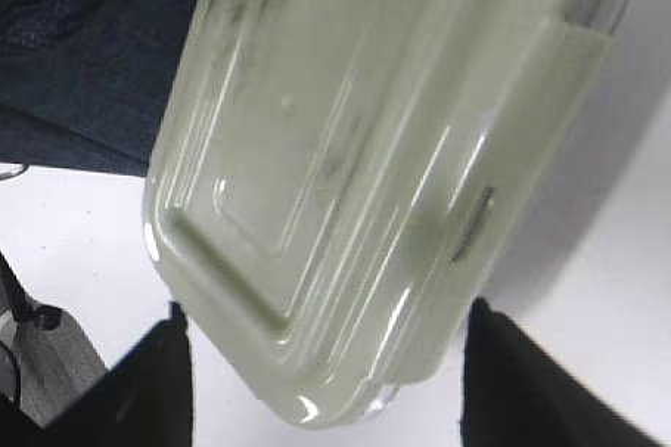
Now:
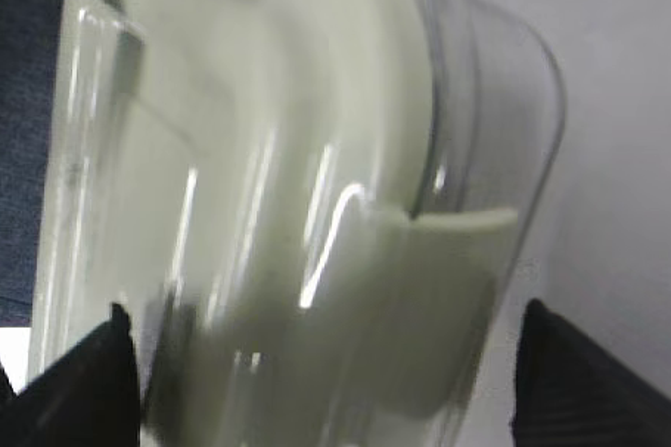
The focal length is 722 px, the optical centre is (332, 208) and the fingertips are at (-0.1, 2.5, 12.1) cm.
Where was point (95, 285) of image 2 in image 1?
[246, 102]
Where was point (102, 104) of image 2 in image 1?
out of view
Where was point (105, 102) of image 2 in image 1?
out of view
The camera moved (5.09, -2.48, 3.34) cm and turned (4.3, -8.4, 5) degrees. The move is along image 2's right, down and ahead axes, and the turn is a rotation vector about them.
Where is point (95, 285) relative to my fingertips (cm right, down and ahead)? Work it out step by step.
Same point in image 1: (246, 102)
Lens distortion: small
Corrected for the turn = (246, 102) rotated by (-4.3, 8.4, -5) degrees = (346, 161)
Shift in x = 346 - 95 = 251 px
Pixels from centre = 346 - 332 = 14 px
Depth = (focal length * move right - pixels from centre * move ahead) / shift = (722 * 5.09 - 14 * 3.34) / 251 = (3674.98 - 46.76) / 251 = 3628.22 / 251 = 14.5 cm
Right of the camera = (x - centre x) * depth / focal length = (95 - 332) * 14.5 / 722 = -4.8 cm
Down from the camera = (y - centre y) * depth / focal length = (285 - 208) * 14.5 / 722 = 1.5 cm
From the fingertips = (right, down, depth) - fingertips = (-4.8, 1.5, 14.5) - (-0.1, 2.5, 12.1) = (-4.7, -1.0, 2.4) cm
Between the fingers? no
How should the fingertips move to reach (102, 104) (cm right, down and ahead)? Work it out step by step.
Same point in image 1: out of view, so can't triangulate
Depth by eye ~ 12.9 cm
Right of the camera = (x - centre x) * depth / focal length = (102 - 332) * 12.9 / 722 = -4.1 cm
Down from the camera = (y - centre y) * depth / focal length = (104 - 208) * 12.9 / 722 = -1.9 cm
From the fingertips = (right, down, depth) - fingertips = (-4.1, -1.9, 12.9) - (-0.1, 2.5, 12.1) = (-4.0, -4.4, 0.8) cm
Between the fingers? no
